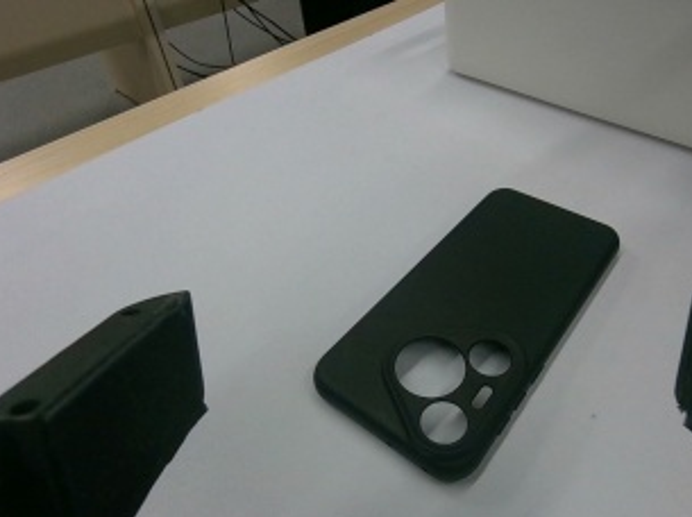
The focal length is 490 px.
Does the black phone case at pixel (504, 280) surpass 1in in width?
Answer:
yes
